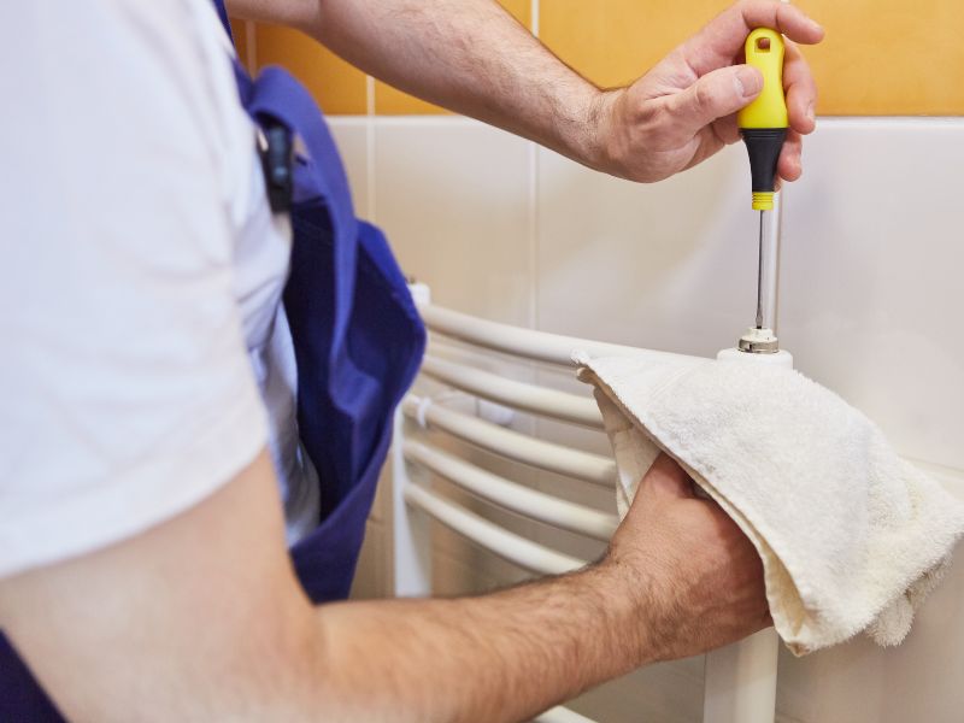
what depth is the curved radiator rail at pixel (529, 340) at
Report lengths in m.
around 1.149 metres

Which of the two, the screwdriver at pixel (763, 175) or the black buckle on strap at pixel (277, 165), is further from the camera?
the screwdriver

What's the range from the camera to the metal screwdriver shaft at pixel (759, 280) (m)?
around 1.061 metres

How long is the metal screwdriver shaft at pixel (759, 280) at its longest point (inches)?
around 3.0 inches

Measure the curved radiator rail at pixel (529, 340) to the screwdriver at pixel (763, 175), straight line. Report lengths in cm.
around 21.9 centimetres

